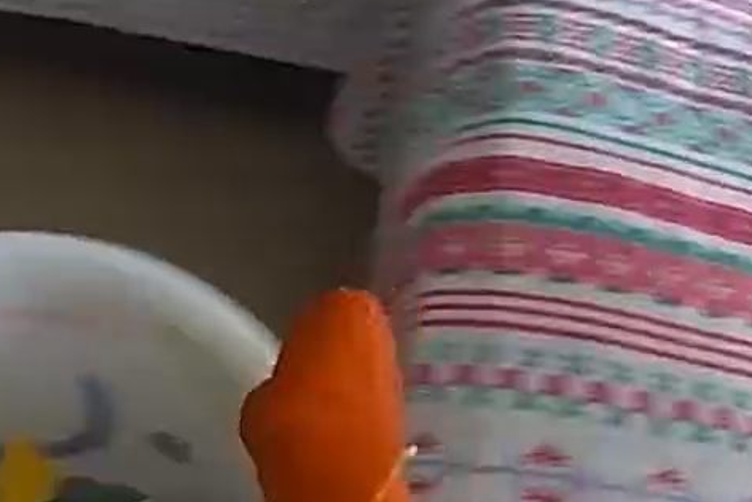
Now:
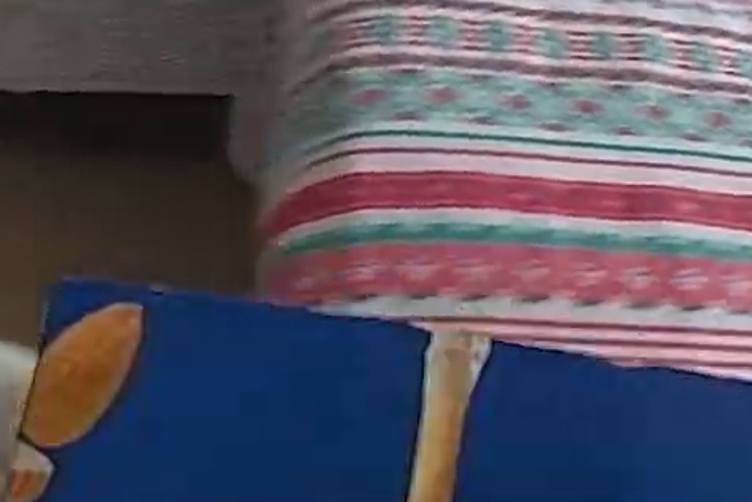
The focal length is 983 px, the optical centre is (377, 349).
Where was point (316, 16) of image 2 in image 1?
[476, 4]
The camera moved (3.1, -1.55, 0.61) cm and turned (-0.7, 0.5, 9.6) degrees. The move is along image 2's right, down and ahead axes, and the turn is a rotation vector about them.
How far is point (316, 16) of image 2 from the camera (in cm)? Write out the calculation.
Match in image 1: (476, 4)
Lens distortion: too large to triangulate
Estimated depth ~ 31.6 cm
